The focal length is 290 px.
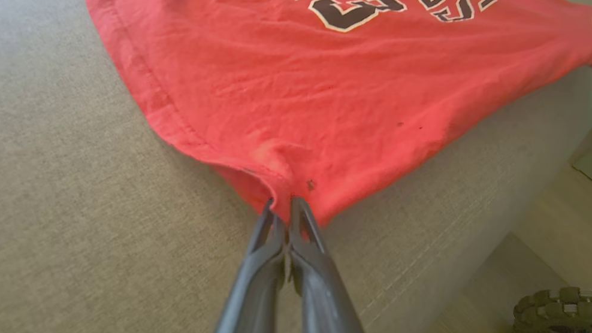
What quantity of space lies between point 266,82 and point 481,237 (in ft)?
0.536

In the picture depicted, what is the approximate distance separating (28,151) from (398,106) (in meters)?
0.196

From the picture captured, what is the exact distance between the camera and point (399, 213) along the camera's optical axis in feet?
0.541

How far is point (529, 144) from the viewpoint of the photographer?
8.86 inches

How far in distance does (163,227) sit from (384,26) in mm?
194

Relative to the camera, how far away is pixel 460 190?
0.605 feet

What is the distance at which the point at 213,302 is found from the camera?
12.5 cm

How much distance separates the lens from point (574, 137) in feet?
0.867

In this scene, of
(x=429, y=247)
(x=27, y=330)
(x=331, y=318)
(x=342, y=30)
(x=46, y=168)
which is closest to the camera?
(x=331, y=318)

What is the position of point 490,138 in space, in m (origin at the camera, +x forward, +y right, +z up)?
(0.207, 0.135, 0.019)

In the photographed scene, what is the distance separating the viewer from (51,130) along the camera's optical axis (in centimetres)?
14.2

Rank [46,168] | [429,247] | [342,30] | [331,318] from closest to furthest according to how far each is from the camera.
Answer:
1. [331,318]
2. [46,168]
3. [429,247]
4. [342,30]

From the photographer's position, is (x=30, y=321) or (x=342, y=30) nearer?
(x=30, y=321)

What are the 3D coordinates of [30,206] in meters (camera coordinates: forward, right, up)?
(0.123, -0.119, -0.018)

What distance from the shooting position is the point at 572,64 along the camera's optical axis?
20.4cm

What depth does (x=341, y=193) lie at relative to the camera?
13.7 centimetres

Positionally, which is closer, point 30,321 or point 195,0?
point 30,321

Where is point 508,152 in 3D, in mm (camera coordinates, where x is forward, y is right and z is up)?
(212, 151, 10)

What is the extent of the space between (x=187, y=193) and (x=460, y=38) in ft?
0.698

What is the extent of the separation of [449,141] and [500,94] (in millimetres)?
54

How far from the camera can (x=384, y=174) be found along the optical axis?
5.73 inches

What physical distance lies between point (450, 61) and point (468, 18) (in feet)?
0.199
